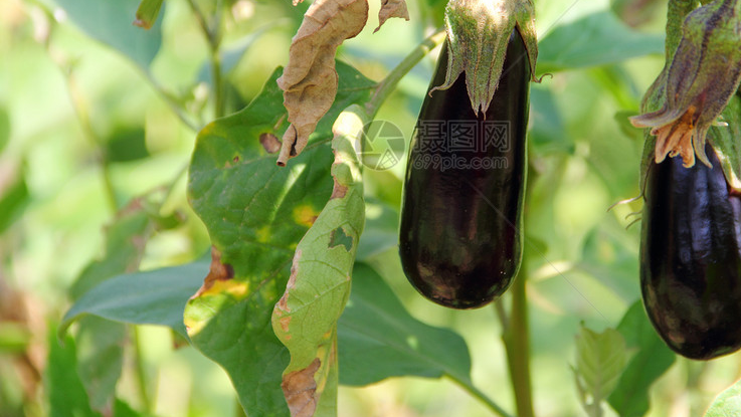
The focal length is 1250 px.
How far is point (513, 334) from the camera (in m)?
0.755
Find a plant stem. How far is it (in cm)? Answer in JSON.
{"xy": [520, 350], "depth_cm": 75.8}
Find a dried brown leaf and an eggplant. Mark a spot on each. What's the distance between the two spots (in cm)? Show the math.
Dried brown leaf: pixel (326, 18), depth ≈ 50.0 cm
Eggplant: pixel (466, 188), depth ≈ 54.9 cm
Difference in the image plane ≈ 9.0 cm
Depth difference = 54.9 - 50.0 = 4.9 cm
Distance = √(difference in the image plane² + depth difference²) = √(9.0² + 4.9²) = 10.2 cm
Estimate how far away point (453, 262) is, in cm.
55.1
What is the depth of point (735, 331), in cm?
57.4
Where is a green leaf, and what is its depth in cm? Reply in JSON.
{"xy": [323, 282], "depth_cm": 51.5}
